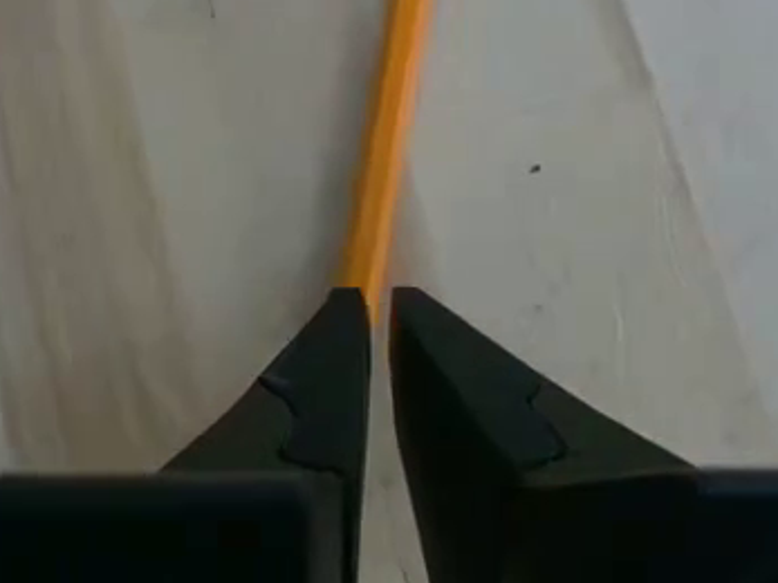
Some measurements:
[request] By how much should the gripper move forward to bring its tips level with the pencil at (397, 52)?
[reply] 2.8 centimetres
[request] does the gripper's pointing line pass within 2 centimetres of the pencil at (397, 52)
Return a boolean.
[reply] false
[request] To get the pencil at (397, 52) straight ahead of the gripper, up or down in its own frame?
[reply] up
